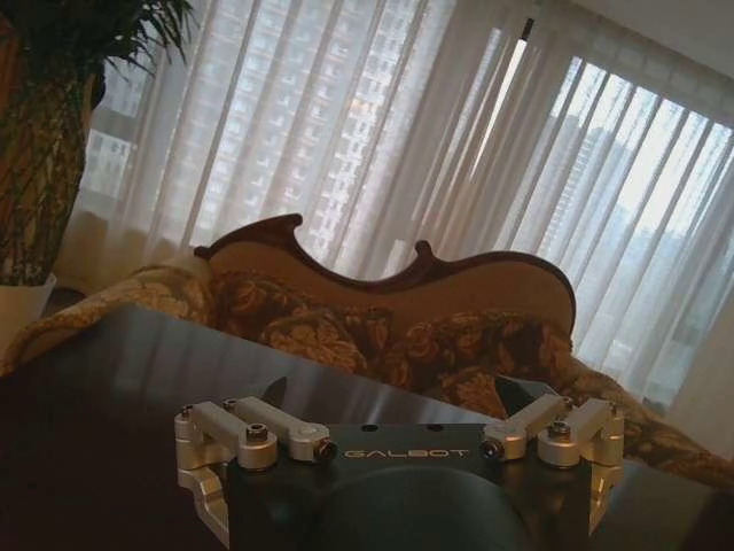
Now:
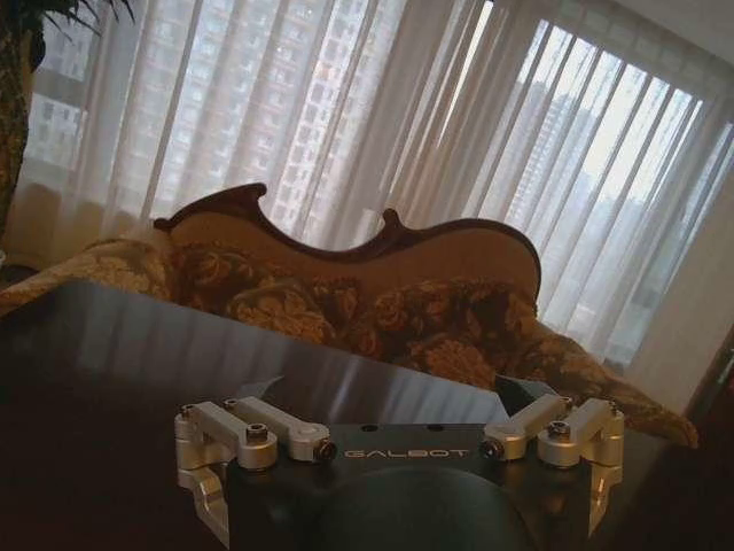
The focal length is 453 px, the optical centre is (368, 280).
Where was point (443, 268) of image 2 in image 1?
[475, 300]
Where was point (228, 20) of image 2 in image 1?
[270, 59]
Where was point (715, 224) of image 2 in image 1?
out of view
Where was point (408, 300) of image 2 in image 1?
[440, 331]
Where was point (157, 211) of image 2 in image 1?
[197, 239]
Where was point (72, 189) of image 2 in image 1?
[119, 218]
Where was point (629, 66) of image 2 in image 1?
[665, 100]
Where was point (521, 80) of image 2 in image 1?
[554, 116]
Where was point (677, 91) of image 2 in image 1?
[716, 125]
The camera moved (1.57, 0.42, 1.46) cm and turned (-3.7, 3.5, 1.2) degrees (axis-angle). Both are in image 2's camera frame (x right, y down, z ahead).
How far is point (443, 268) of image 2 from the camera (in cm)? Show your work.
Same point in image 1: (475, 300)
Lens distortion: small
Without the rotation = (475, 300) rotated by (3.7, -3.5, -1.2) degrees = (446, 269)
Disparity in x = 446 - 443 = 3 px, too small to triangulate
Depth by eye: about 194.7 cm
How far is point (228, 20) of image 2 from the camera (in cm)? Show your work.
Same point in image 1: (270, 59)
Lens distortion: small
Without the rotation = (270, 59) rotated by (3.7, -3.5, -1.2) degrees = (231, 20)
Disparity in x = 231 - 228 = 3 px, too small to triangulate
Depth by eye: about 216.8 cm
